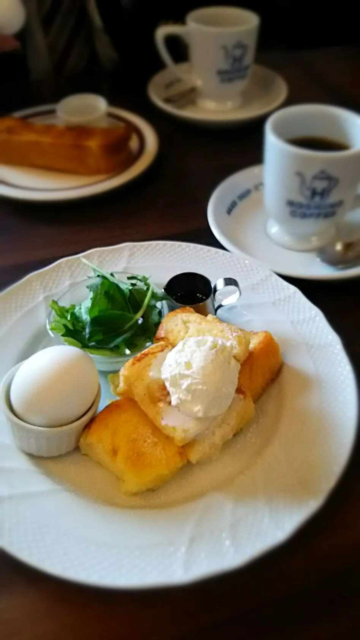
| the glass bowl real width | 86 millimeters. |
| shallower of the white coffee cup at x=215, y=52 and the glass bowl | The glass bowl. |
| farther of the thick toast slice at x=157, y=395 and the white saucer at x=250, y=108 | The white saucer. |
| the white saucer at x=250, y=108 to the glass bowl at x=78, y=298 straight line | 364 millimeters. |
